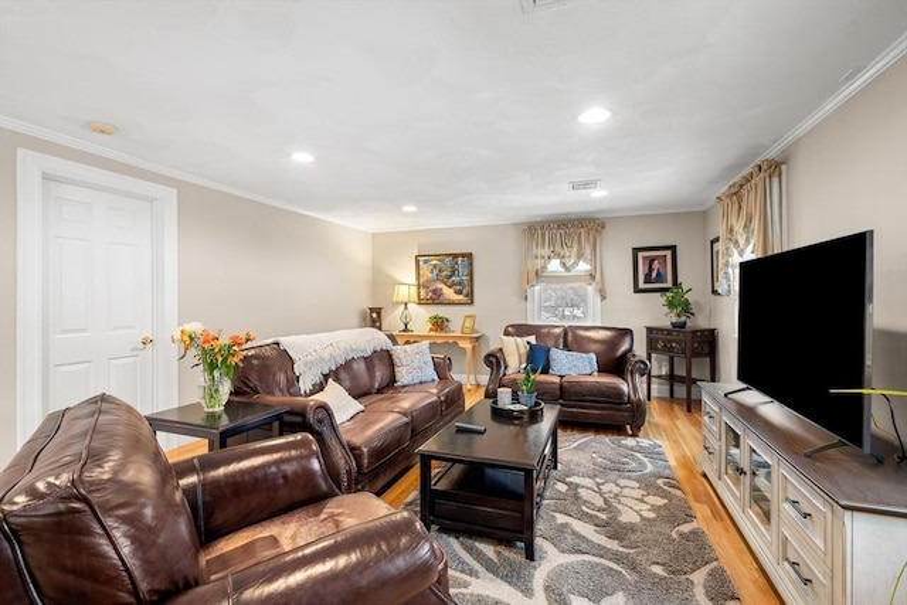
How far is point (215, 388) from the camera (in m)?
2.28
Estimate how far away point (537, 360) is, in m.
4.31
